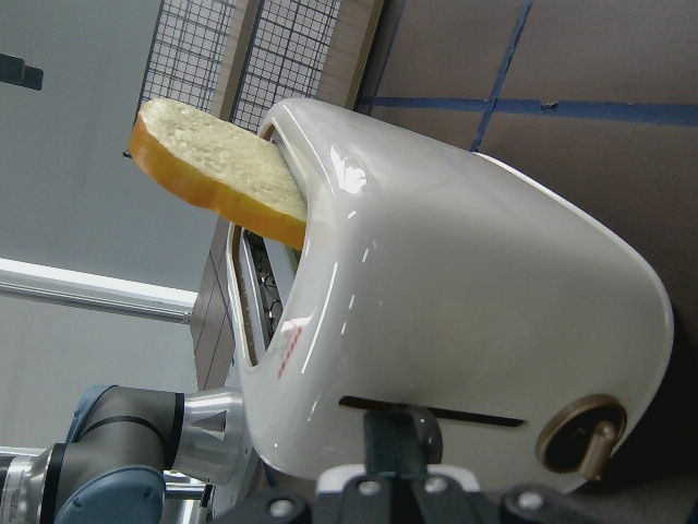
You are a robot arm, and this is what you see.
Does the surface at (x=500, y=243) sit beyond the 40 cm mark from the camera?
No

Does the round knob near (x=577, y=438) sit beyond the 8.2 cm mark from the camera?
Yes

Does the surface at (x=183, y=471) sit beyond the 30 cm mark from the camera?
Yes

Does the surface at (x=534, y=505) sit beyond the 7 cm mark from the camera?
Yes

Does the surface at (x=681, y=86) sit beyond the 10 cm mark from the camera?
Yes

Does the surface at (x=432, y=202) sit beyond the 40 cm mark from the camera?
No

